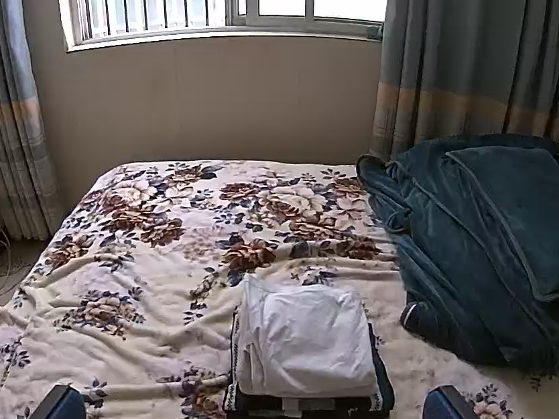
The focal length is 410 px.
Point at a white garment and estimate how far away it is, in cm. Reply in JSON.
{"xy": [302, 339], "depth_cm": 67.7}
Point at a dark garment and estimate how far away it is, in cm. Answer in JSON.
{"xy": [525, 263], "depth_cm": 74.9}
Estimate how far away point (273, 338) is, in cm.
66.9
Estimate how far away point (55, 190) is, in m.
1.801
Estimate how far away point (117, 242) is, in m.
1.132
